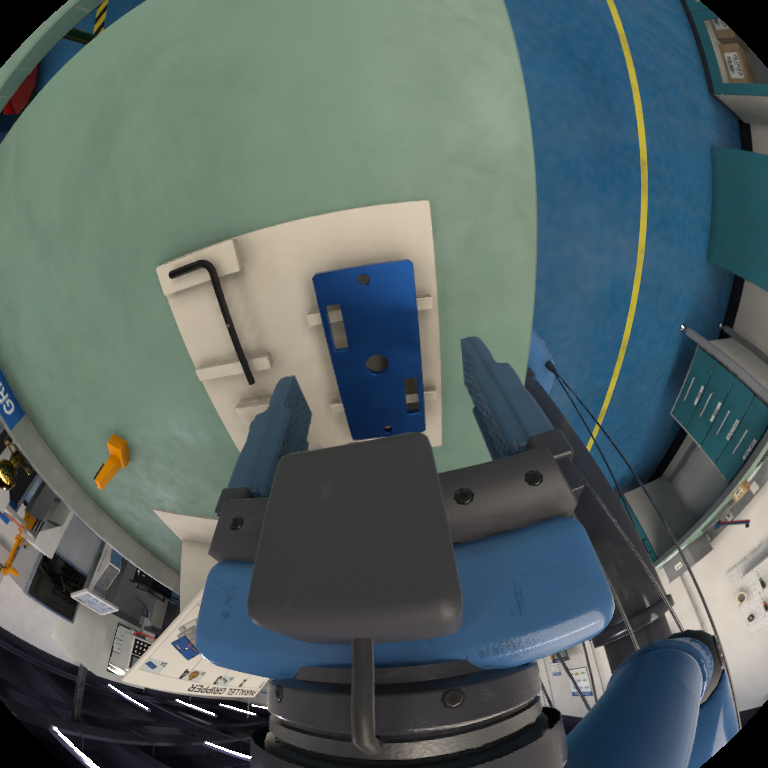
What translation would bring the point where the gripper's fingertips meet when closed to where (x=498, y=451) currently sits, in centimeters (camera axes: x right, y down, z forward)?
(4.7, 3.0, -4.7)

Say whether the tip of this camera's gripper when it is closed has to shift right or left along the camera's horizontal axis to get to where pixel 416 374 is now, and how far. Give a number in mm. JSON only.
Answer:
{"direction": "right", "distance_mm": 24}

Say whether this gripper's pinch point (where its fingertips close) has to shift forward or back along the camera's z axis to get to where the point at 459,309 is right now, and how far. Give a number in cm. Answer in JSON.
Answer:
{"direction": "forward", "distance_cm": 3.6}

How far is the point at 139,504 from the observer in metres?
0.329

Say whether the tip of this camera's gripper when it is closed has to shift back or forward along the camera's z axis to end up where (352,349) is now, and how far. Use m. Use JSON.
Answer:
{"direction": "forward", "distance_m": 0.032}

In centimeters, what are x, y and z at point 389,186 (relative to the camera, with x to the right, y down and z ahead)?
(0.3, -11.5, 14.8)

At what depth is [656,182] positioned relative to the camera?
0.714 meters

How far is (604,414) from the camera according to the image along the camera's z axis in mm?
1446

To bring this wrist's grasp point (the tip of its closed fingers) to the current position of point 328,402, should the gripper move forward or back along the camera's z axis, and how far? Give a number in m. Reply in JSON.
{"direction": "forward", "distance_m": 0.072}

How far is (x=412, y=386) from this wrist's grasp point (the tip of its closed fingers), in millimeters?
71

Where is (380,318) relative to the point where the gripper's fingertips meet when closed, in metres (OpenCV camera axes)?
(-0.001, -0.037, 0.021)

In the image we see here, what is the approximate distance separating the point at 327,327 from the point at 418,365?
65 mm

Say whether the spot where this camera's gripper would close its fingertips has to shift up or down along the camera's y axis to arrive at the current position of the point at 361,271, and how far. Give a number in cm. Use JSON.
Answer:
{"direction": "up", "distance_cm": 6.1}

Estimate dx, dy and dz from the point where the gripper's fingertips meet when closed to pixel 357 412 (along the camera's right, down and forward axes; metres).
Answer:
(-0.018, 0.024, 0.061)

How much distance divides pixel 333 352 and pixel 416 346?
5.4 centimetres

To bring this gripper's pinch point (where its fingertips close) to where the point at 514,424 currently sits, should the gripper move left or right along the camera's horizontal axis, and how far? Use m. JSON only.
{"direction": "right", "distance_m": 0.045}

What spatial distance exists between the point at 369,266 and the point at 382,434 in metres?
0.128

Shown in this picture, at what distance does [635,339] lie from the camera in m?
1.168

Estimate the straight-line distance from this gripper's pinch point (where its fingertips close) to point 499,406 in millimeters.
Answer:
72

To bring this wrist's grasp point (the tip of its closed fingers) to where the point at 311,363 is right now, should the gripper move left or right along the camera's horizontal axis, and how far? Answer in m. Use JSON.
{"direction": "left", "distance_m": 0.050}
